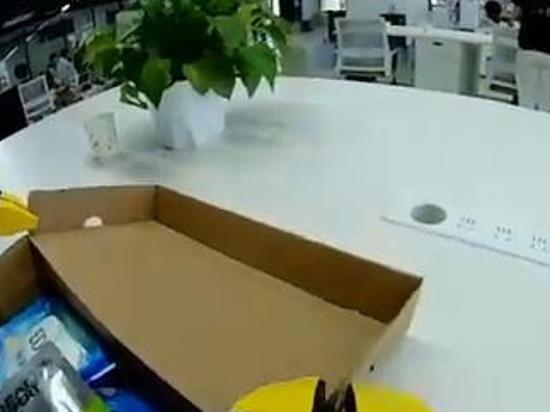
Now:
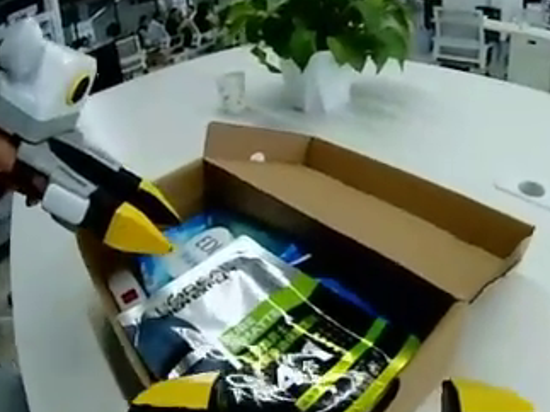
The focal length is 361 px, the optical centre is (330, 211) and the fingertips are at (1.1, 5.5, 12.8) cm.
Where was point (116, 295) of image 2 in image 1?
out of view
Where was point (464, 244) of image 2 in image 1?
[335, 309]
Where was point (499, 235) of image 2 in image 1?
[379, 294]
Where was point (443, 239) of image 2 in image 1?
[309, 305]
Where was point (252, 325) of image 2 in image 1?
out of view
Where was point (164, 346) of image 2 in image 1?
out of view
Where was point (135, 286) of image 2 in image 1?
out of view
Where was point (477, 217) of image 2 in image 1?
[351, 273]
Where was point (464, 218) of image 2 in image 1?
[334, 276]
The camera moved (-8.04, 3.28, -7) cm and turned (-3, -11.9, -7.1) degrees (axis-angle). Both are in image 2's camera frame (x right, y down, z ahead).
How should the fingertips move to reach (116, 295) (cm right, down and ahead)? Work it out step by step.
Match in image 1: out of view, so can't triangulate
Depth by eye ≈ 27.6 cm
Right of the camera ≈ -19.1 cm
Down from the camera ≈ 7.5 cm
From the fingertips = (right, down, depth) - fingertips = (-19.1, 7.5, 27.6) - (1.1, 5.5, 12.8) = (-20.2, 2.0, 14.8) cm
Between the fingers? no
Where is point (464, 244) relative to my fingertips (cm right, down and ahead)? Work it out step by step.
Match in image 1: (335, 309)
Lens distortion: too large to triangulate
Depth by eye ≈ 32.7 cm
Right of the camera ≈ 12.8 cm
Down from the camera ≈ 3.1 cm
From the fingertips = (right, down, depth) - fingertips = (12.8, 3.1, 32.7) - (1.1, 5.5, 12.8) = (11.7, -2.4, 19.9) cm
Between the fingers? no
